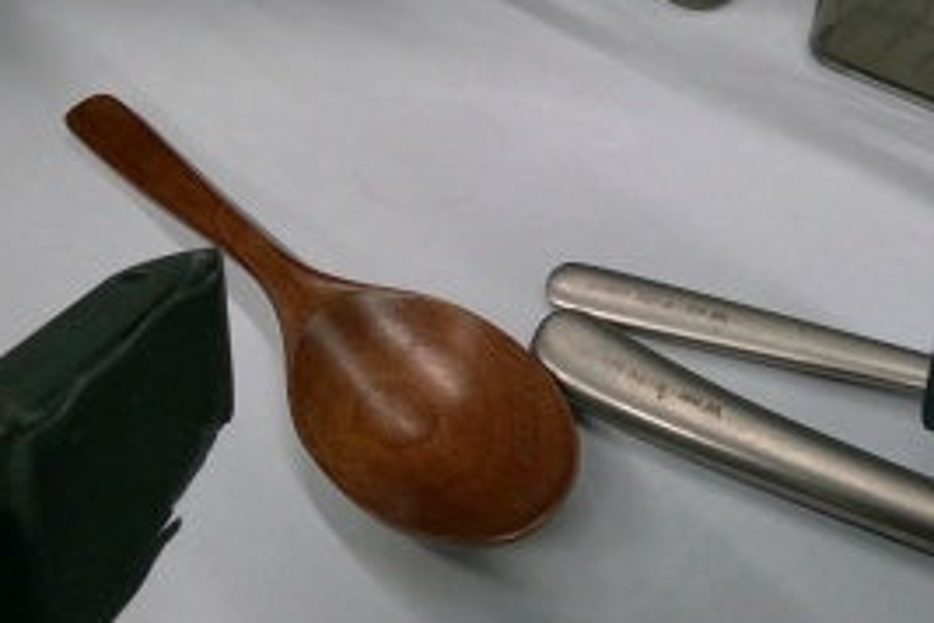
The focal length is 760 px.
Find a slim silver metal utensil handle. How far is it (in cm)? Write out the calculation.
Location: (641, 390)
Edges: (794, 499), (824, 435)
Apparent size = sqrt((824 - 794)**2 + (499 - 435)**2) = 71 px
Actual size ~ 1.3 cm
Distance = focal length * actual size / apparent size = 760 * 1.3 / 71 = 13.9 cm
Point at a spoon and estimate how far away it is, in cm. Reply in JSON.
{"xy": [432, 411], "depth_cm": 12.7}
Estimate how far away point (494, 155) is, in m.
0.196
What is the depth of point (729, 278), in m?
0.163
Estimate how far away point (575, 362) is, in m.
0.148
